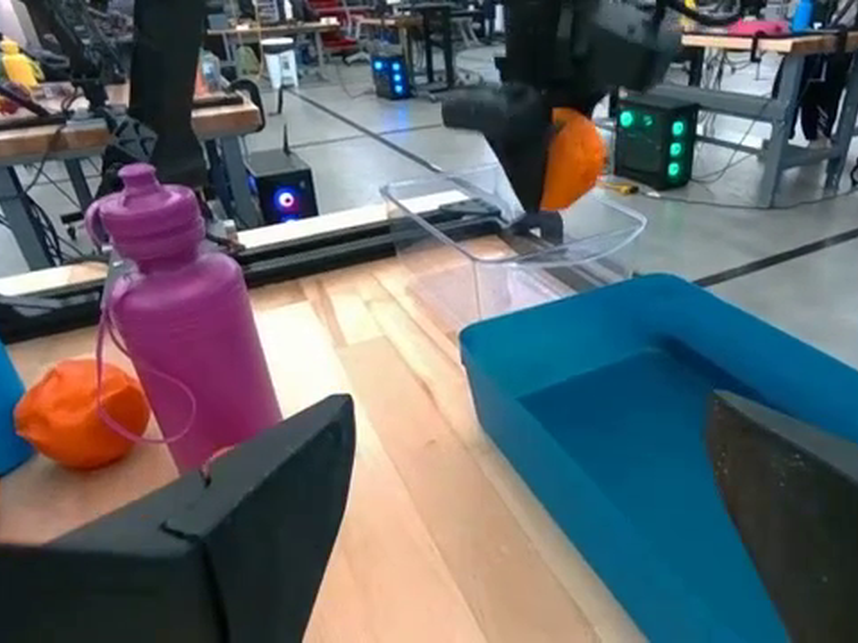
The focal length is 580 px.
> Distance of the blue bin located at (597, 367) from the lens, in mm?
About 455 mm.
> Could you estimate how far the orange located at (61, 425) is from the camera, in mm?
The depth is 352 mm.
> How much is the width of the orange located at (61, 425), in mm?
I'd say 67 mm.
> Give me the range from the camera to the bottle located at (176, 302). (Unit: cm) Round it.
Looks like 31 cm.
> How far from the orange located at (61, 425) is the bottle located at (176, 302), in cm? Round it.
Best guess: 13 cm.
